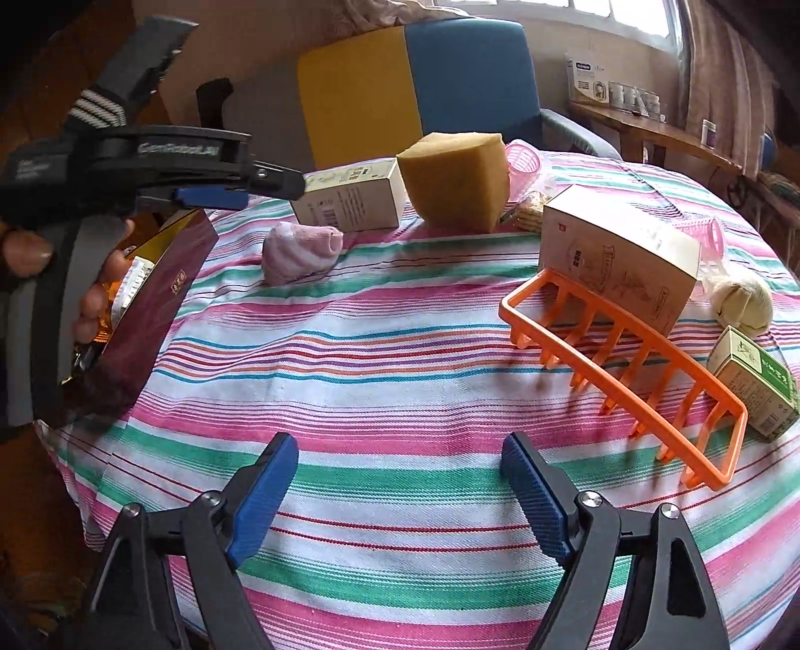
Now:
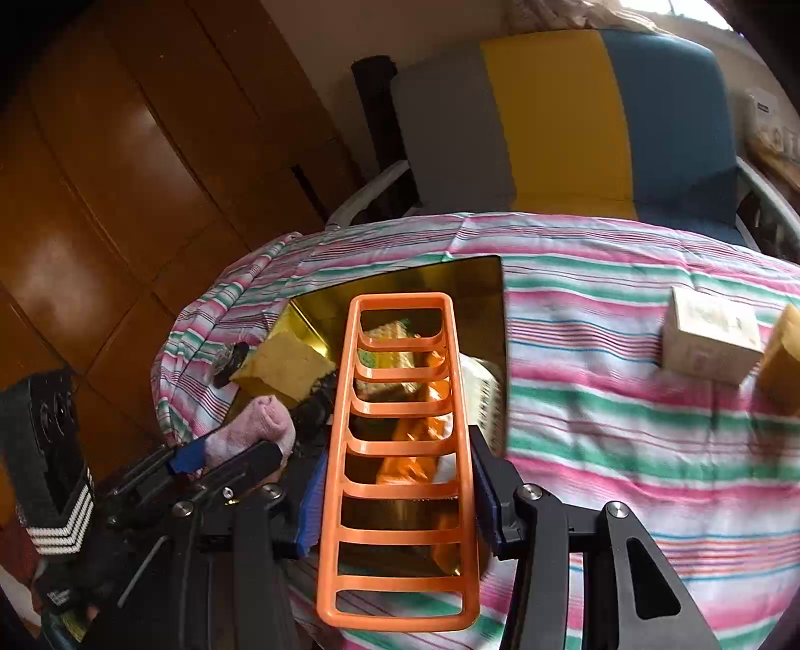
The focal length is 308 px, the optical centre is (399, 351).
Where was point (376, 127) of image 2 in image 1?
hidden
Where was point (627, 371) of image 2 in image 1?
hidden
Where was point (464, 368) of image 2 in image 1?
[137, 263]
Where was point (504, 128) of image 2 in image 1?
[307, 128]
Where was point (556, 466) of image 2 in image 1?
[191, 317]
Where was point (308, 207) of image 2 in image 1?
[154, 227]
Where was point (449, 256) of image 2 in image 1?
hidden
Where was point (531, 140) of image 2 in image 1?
[329, 134]
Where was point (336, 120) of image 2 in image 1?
hidden
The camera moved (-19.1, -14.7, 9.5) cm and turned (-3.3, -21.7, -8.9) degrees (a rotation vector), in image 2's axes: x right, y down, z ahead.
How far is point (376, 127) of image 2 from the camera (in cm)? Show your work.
In image 1: hidden, so can't triangulate
Depth by eye ≈ 96.4 cm
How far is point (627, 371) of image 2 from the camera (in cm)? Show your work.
In image 1: hidden, so can't triangulate
Depth by eye ≈ 20.5 cm
